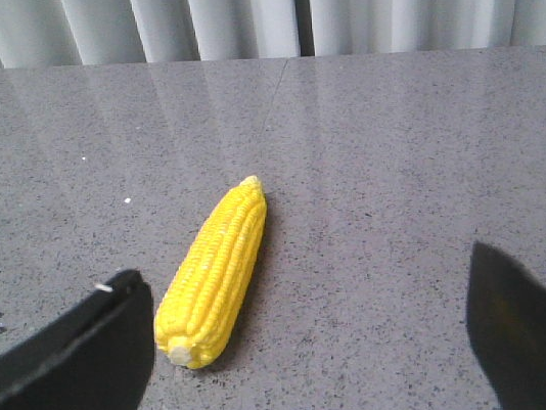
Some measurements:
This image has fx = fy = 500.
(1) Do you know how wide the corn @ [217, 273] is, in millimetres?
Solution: 49mm.
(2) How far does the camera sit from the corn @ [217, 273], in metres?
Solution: 0.334m.
